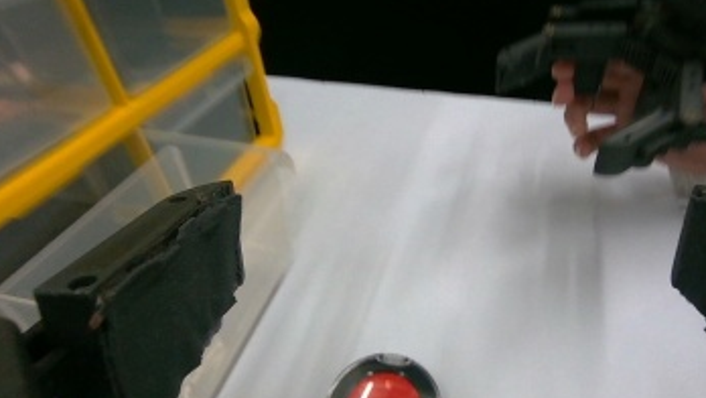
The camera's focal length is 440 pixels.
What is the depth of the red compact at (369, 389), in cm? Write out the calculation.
Real size ≈ 5.7 cm
Edge pixels: (331, 389), (437, 389)
Size in the image = 437 - 331 = 106 px
Distance = focal length · real size / size in the image = 440 · 5.7 / 106 = 23.7 cm
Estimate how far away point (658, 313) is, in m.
0.281
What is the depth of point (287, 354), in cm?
26.2
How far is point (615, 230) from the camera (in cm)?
34.0
